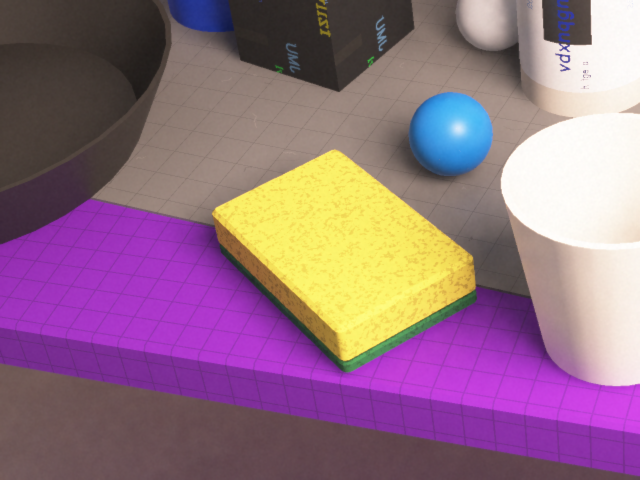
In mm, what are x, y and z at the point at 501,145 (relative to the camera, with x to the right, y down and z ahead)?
(89, -46, 730)

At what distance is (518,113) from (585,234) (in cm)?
14.0

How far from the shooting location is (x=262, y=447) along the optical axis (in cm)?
142.0

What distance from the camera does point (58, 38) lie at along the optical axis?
854 mm

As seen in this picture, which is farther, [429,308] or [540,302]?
[429,308]

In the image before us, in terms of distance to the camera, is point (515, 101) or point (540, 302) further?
point (515, 101)

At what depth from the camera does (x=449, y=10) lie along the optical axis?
0.83 m

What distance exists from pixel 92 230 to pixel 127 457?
745 millimetres

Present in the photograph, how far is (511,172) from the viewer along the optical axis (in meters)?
0.58

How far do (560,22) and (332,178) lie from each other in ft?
0.44

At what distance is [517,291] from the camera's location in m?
0.65

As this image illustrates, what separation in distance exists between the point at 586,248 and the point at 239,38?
32.7cm

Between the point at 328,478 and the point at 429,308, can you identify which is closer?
the point at 429,308

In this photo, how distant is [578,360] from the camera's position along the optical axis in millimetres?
592

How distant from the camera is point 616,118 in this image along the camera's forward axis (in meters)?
0.60

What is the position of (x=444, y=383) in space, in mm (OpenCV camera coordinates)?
(51, 59, 612)

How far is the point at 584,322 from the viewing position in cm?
57.1

